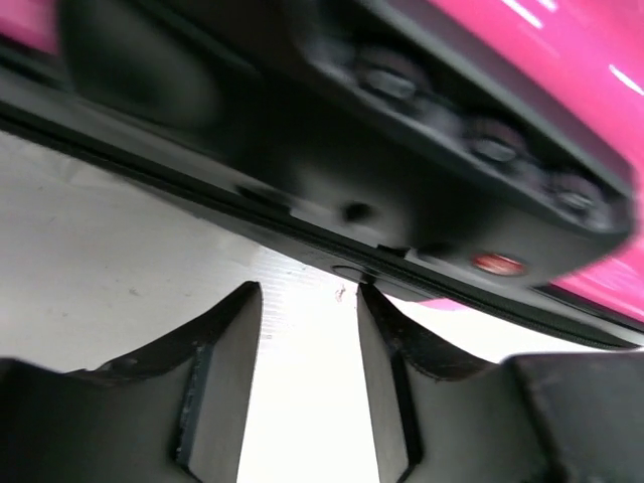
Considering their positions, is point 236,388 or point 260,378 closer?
point 236,388

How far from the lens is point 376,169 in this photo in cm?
6.9

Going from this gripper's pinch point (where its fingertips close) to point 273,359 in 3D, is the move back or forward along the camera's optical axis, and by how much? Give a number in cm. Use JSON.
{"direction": "forward", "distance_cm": 5.9}

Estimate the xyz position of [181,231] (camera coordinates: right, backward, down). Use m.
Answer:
(-0.072, -0.198, -0.008)

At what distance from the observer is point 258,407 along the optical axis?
0.655 feet

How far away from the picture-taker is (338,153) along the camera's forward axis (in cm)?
6.8

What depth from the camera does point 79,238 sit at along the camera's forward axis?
0.176 meters

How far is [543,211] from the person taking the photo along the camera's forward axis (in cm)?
6.9

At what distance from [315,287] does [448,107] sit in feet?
0.578

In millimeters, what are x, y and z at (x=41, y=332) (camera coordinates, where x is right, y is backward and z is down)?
(-118, -163, 36)

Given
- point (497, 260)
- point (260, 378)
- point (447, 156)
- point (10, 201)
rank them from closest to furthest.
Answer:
point (447, 156)
point (497, 260)
point (10, 201)
point (260, 378)

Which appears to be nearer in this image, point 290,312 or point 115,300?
point 115,300

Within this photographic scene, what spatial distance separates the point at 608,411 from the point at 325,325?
200mm

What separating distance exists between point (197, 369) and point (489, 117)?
2.67 inches

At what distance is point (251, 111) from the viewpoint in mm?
64

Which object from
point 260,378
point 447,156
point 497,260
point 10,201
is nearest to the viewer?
point 447,156

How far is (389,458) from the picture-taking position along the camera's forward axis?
0.078 metres

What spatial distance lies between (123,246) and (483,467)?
182 millimetres

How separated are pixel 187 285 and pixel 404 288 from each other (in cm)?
11.4

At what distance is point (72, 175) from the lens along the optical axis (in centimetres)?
17.9

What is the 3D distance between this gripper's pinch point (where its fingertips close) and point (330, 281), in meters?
0.085

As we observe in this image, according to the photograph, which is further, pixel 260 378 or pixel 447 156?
pixel 260 378

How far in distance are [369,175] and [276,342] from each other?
0.517ft

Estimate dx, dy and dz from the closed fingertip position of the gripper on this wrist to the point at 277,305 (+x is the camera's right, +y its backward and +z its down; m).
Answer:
(-0.020, -0.066, 0.016)

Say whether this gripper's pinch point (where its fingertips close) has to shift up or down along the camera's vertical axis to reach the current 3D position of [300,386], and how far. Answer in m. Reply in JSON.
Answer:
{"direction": "down", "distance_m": 0.059}

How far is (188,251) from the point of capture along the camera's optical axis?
0.650 feet

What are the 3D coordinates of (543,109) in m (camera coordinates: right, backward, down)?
(0.034, -0.061, -0.021)
